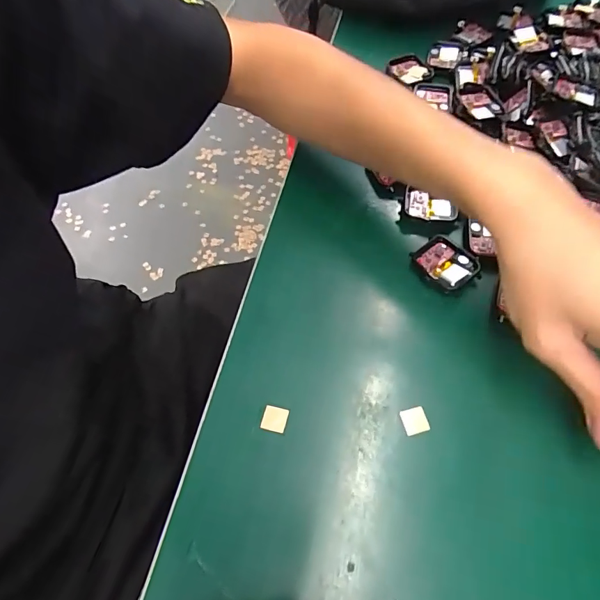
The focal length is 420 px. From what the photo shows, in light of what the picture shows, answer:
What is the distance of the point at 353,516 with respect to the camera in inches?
9.81

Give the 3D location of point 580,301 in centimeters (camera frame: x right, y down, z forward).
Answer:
(14.0, 0.1, 20.8)

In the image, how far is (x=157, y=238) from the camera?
129.8 cm

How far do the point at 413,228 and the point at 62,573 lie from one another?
466mm

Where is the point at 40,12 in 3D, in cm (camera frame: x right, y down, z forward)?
(-13.3, -14.7, 21.4)

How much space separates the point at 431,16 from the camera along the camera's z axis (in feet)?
1.478

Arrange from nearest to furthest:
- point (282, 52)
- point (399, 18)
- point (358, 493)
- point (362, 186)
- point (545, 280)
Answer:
point (545, 280), point (358, 493), point (282, 52), point (362, 186), point (399, 18)

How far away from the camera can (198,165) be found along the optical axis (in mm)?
1424

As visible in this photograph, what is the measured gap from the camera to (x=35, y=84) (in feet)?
0.817

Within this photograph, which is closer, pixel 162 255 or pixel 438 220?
pixel 438 220

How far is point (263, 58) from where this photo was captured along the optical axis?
0.322m

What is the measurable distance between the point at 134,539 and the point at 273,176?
3.787 feet

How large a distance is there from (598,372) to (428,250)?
139mm

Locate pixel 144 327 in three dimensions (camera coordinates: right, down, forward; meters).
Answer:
(-0.179, 0.032, 0.481)

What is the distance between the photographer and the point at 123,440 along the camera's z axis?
46.5cm

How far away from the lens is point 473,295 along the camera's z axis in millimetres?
319

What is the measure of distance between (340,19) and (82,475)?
22.81 inches

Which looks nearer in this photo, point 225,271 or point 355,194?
point 355,194

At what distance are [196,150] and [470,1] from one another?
1.168 meters

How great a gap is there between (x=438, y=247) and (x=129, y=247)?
1.143 metres

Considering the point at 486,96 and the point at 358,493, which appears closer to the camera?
the point at 358,493

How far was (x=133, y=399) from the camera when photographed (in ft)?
1.528

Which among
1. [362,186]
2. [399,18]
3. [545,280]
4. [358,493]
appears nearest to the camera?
[545,280]
